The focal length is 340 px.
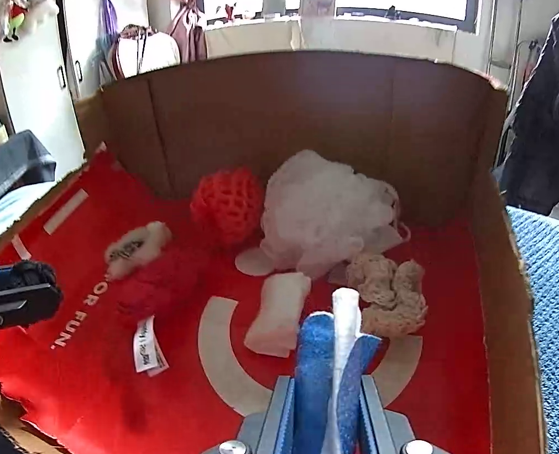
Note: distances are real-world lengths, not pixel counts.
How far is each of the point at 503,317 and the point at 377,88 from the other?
17.0cm

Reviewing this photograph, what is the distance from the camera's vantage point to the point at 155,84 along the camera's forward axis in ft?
0.89

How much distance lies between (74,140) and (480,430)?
6.190ft

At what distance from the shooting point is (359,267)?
203mm

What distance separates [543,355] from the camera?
0.15 meters

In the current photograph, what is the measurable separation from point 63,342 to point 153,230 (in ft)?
0.37

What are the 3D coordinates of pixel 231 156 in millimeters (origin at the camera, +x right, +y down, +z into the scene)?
(-42, -62, 292)

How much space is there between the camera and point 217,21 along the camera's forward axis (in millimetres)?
1739

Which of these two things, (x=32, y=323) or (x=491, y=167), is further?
(x=491, y=167)

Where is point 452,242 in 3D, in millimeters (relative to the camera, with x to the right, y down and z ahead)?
(128, 7, 231)

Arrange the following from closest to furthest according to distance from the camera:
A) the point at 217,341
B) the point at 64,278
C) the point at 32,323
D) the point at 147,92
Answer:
1. the point at 32,323
2. the point at 217,341
3. the point at 64,278
4. the point at 147,92

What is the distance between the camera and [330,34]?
1.54 m

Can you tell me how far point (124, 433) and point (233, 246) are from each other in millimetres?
156

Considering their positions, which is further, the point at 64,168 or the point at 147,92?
the point at 64,168

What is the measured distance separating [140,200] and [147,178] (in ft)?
0.08

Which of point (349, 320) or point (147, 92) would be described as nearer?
point (349, 320)

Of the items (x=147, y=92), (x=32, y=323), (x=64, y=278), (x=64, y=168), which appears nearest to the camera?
(x=32, y=323)

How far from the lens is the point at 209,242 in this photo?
243 mm

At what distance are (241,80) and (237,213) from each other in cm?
10.7

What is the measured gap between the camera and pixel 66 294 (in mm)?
237

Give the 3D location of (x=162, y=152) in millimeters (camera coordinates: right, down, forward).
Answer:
(-114, -76, 314)

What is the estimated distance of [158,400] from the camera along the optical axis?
0.16 meters

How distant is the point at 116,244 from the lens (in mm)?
266
